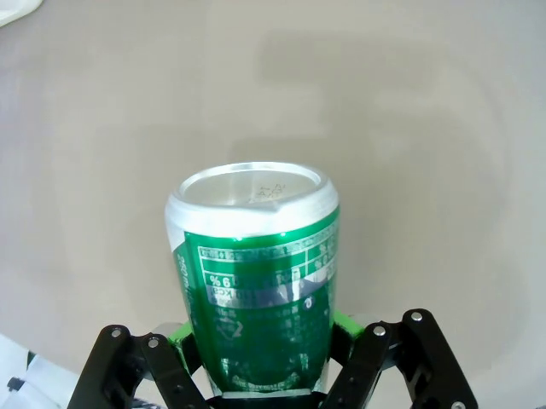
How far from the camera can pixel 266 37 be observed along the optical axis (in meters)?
0.120

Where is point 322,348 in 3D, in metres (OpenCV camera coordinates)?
(0.017, 0.048, 0.098)

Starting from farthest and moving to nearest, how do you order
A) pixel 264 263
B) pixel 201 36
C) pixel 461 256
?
pixel 461 256, pixel 201 36, pixel 264 263

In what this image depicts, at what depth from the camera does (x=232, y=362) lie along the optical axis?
89 millimetres

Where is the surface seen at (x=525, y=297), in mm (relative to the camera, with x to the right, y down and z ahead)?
(174, 61, 155)

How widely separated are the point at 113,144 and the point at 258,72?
86 millimetres

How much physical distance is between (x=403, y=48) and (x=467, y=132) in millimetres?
50

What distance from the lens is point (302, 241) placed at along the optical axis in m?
0.078

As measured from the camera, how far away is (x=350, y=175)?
5.50 inches

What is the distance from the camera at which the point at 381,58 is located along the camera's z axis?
11.7 centimetres

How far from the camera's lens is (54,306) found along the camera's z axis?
21.3 cm

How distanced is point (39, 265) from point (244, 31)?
0.229 meters

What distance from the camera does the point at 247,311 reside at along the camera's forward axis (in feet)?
0.267

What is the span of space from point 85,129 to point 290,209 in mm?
138

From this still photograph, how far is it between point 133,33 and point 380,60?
0.119 metres

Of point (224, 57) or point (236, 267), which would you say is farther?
point (224, 57)

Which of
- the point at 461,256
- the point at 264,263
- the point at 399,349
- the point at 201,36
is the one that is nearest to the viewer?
the point at 264,263

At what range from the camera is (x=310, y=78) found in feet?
0.411

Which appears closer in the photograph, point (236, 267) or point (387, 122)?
point (236, 267)

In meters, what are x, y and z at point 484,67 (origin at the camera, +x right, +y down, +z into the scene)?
(0.100, -0.067, 0.110)

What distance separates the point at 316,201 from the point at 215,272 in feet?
0.107

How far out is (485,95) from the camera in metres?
0.115
